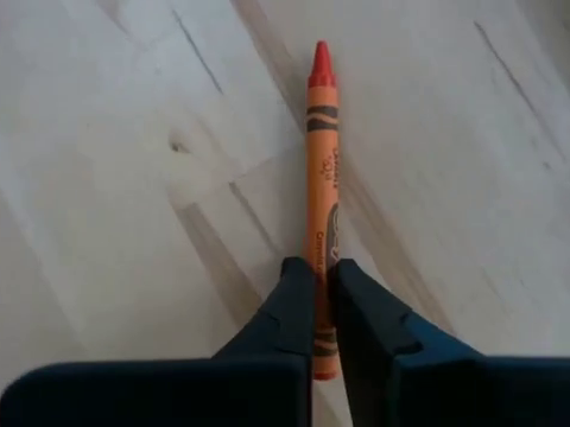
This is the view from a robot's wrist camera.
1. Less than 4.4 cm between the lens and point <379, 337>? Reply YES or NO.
NO
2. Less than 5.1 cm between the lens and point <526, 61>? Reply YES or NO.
NO
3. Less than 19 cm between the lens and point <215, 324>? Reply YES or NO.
YES
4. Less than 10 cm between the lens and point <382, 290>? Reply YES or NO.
YES
